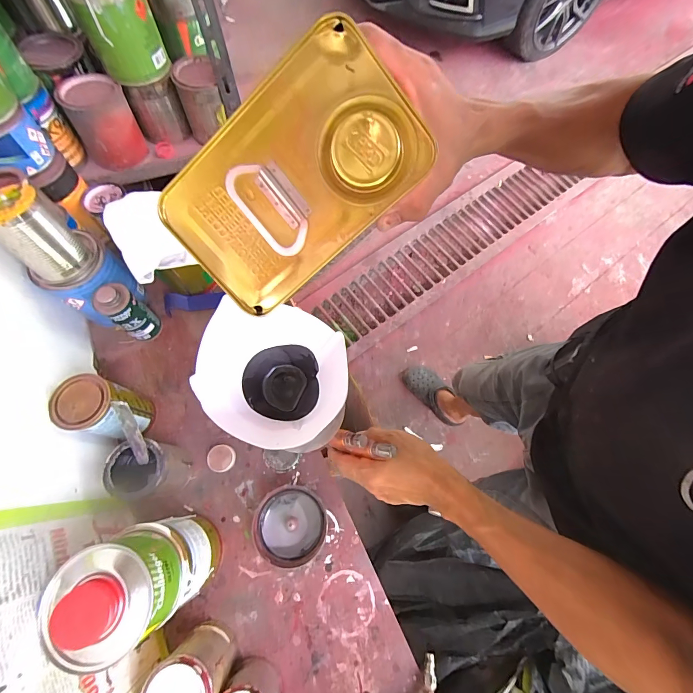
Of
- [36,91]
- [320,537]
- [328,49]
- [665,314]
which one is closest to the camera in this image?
[328,49]

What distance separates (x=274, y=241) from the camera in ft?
0.771

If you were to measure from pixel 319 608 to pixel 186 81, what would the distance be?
0.877 m

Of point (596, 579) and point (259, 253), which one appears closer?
point (259, 253)

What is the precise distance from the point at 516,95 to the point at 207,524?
2.594m

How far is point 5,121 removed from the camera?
18.40 inches

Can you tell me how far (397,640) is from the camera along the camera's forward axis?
0.469 metres

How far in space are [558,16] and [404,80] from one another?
8.614 feet

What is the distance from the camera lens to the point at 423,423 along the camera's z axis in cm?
126.5

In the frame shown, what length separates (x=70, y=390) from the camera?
1.458 feet

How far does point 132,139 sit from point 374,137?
25.74 inches

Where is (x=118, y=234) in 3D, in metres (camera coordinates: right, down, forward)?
(-0.333, -0.164, 0.502)

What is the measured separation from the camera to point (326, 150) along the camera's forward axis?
0.220m

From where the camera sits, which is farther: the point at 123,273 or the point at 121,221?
the point at 123,273

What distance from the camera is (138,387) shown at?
581mm

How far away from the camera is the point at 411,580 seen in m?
0.821

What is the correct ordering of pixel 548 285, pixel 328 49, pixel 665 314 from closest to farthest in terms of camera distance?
pixel 328 49
pixel 665 314
pixel 548 285

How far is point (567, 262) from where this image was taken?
1.585m

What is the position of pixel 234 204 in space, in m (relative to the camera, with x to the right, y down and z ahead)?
(-0.075, -0.095, 0.230)

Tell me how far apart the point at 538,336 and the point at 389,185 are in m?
1.422

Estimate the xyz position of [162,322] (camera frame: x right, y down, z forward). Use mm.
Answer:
(-329, -44, 615)

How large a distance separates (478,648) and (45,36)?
1374 millimetres

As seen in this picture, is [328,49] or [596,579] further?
[596,579]
